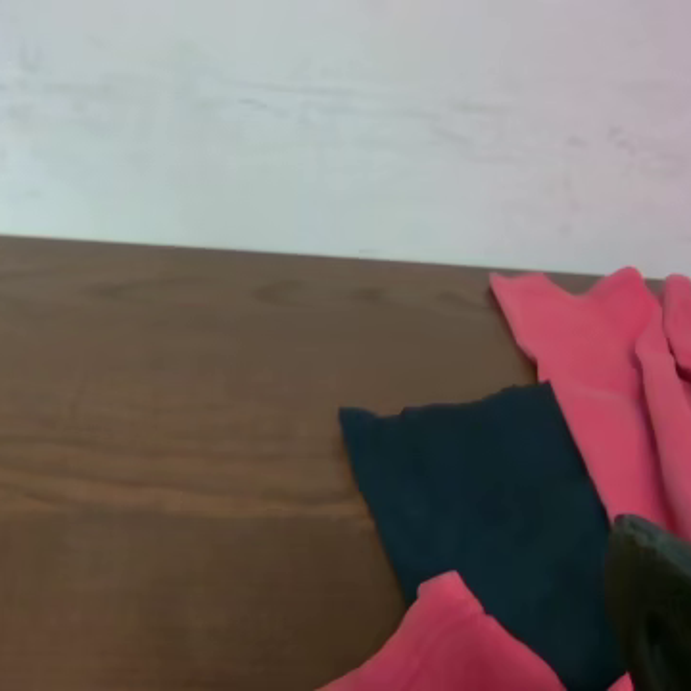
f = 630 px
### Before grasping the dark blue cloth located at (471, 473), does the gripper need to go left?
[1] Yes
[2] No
[2]

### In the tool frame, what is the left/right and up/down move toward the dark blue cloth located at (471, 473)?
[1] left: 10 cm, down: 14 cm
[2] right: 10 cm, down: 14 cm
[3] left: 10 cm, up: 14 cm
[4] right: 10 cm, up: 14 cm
[2]

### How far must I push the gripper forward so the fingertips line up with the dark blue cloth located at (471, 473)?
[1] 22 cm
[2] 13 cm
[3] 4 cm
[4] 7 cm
[1]

